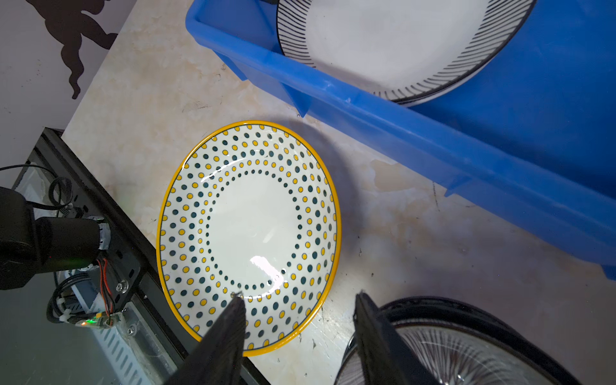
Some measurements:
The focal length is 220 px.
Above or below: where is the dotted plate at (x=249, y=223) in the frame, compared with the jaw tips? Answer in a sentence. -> In the frame, the dotted plate at (x=249, y=223) is above the jaw tips.
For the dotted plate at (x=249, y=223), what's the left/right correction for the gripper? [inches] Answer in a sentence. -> The lateral move that lines the hand up with the dotted plate at (x=249, y=223) is 2.1 inches to the left.
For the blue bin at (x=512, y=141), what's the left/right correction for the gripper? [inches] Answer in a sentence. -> The lateral move that lines the hand up with the blue bin at (x=512, y=141) is 6.9 inches to the right.
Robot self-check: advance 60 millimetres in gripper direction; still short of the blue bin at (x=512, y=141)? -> yes
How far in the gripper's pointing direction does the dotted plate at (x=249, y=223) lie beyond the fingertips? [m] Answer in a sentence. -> The fingertips would come level with the dotted plate at (x=249, y=223) after a forward move of 0.136 metres.
